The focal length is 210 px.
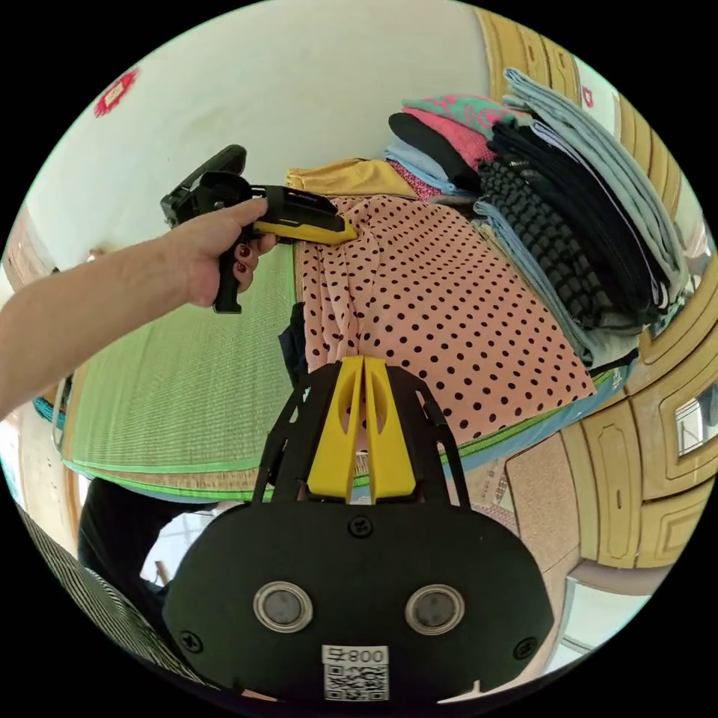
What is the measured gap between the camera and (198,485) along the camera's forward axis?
199mm
